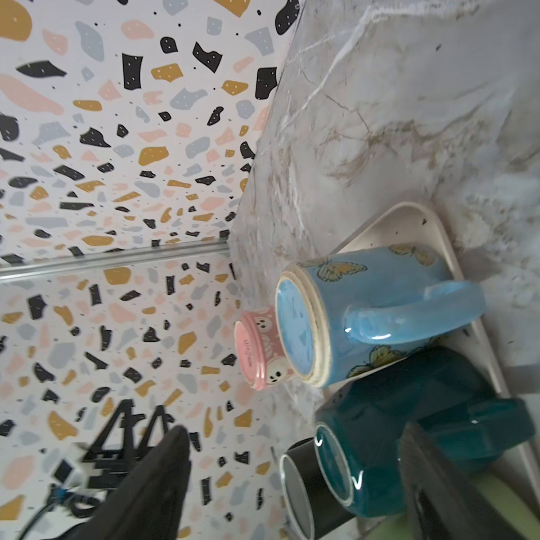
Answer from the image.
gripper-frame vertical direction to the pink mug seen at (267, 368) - Down
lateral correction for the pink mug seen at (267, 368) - Left
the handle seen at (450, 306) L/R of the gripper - Right
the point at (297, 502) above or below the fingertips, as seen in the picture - Below
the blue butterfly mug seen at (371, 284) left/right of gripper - Right
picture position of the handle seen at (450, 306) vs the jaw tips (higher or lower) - Higher
